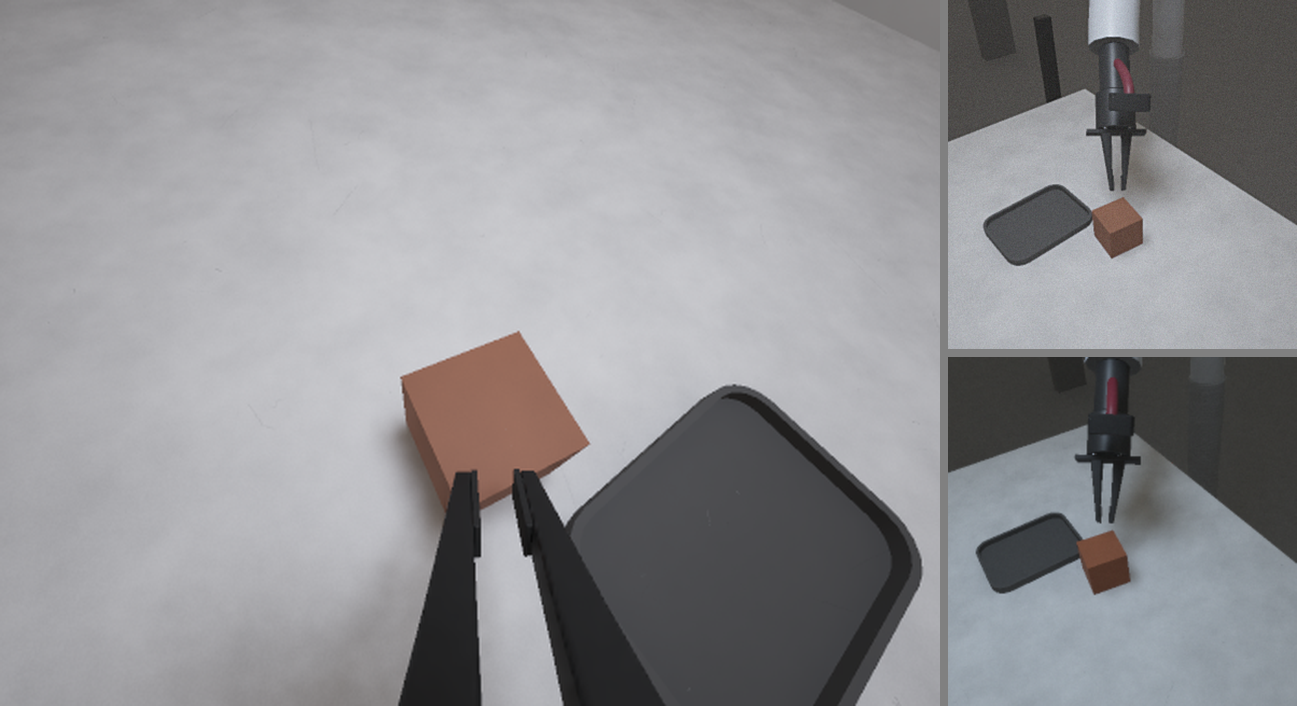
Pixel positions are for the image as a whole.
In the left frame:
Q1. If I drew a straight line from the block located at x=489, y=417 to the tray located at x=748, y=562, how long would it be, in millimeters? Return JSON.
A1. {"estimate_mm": 142}

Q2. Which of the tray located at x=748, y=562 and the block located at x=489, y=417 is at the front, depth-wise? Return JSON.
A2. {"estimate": "block"}

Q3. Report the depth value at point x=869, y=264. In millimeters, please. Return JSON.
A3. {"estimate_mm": 287}

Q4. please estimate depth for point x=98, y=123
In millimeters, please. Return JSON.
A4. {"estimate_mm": 272}

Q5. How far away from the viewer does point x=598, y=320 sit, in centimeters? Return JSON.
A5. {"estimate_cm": 23.4}

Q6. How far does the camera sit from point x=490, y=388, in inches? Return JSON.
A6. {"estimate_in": 5.7}

